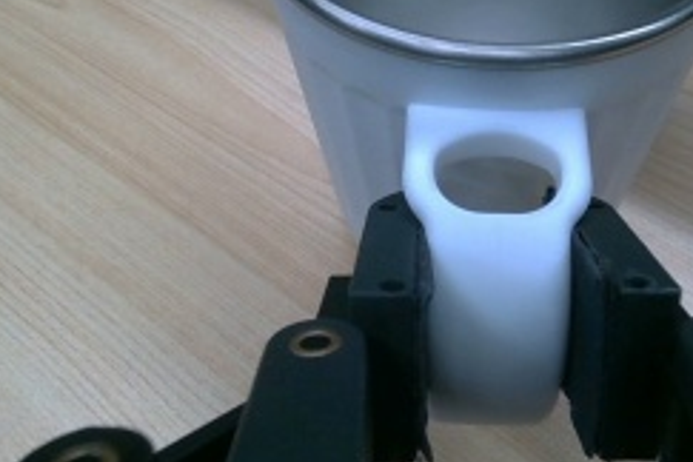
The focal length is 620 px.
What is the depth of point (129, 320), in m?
0.171
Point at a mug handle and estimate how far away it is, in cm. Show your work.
Position in the image: (497, 252)
Edge pixels: (496, 112), (496, 420)
Size in the image = 420 − 112 = 308 px
True size ≈ 4.2 cm
Distance from the camera = focal length × true size / size in the image = 620 × 4.2 / 308 = 8.5 cm
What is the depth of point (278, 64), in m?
0.220
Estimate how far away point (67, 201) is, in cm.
19.2
